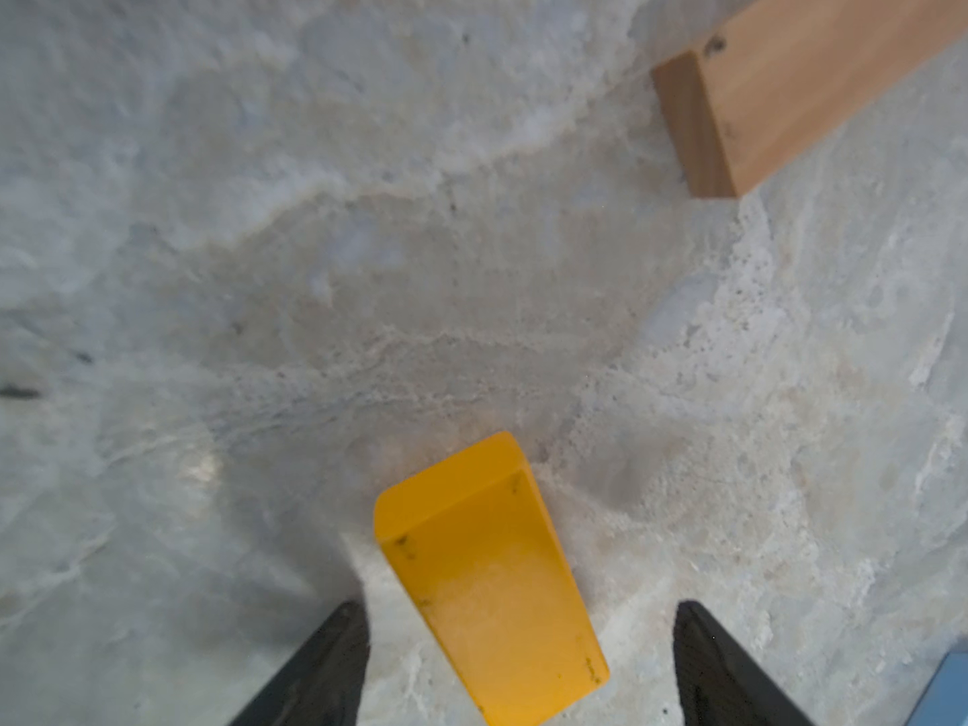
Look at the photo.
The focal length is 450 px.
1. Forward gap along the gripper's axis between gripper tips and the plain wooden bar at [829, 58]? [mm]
27 mm forward.
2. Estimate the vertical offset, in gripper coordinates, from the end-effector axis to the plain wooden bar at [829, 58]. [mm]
In the end effector's frame, the vertical correction needed to align with the plain wooden bar at [829, 58] is 97 mm up.
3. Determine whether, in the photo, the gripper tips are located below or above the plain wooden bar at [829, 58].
In the photo, the gripper tips are below the plain wooden bar at [829, 58].
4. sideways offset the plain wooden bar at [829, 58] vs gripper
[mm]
For the plain wooden bar at [829, 58]: 52 mm right.
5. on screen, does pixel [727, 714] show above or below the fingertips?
In the 2D image, pixel [727, 714] is below the fingertips.
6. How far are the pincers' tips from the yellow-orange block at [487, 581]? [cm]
approx 1.8 cm
